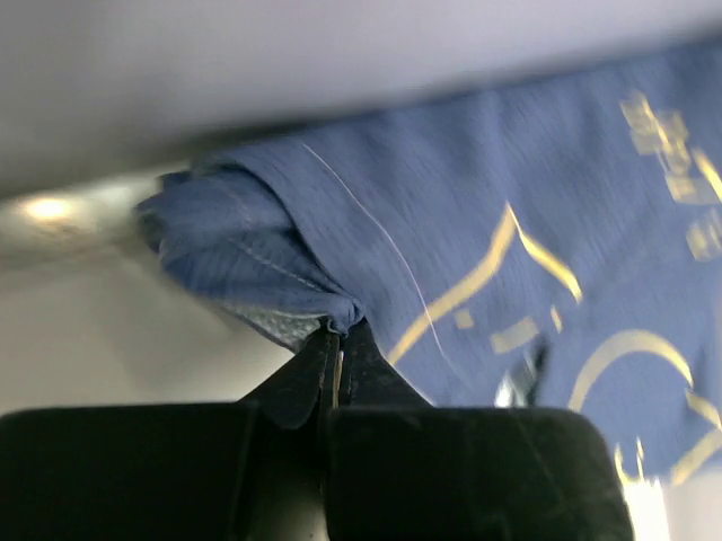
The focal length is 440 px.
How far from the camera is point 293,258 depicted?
0.14 m

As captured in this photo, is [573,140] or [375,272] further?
[573,140]

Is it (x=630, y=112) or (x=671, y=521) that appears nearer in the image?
(x=630, y=112)

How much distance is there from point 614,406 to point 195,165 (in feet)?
0.86

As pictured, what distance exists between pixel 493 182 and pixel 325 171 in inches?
2.77

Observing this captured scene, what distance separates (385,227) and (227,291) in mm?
57

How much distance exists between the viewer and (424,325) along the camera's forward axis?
169mm

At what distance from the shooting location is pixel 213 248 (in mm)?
131

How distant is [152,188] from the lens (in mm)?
133

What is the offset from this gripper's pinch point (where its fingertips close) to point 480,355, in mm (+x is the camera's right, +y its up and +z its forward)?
(57, -18, 44)

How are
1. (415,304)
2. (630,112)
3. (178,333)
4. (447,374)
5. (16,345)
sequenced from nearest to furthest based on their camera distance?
(16,345), (178,333), (415,304), (447,374), (630,112)

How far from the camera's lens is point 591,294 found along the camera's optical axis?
8.60 inches

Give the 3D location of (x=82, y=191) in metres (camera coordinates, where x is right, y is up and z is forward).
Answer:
(-0.079, 0.024, 0.122)

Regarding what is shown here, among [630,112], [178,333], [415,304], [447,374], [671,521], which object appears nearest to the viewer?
[178,333]

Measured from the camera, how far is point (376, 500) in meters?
0.03

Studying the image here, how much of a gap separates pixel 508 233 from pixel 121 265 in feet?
0.46

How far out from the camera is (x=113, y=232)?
12.6 cm

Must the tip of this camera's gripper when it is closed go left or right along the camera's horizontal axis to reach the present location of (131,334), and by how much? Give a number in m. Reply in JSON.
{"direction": "left", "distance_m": 0.062}

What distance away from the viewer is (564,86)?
0.20 m

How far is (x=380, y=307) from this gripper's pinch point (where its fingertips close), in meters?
0.01

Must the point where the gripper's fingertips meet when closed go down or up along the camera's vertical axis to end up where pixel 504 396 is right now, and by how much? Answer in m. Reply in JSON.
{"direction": "down", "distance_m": 0.042}

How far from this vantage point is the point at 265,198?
0.14 metres

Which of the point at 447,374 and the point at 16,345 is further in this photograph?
the point at 447,374

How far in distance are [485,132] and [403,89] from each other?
0.04 m

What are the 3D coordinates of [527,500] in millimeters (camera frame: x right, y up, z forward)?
(11, -15, 30)

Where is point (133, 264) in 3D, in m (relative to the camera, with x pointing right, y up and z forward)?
(-0.068, 0.004, 0.129)
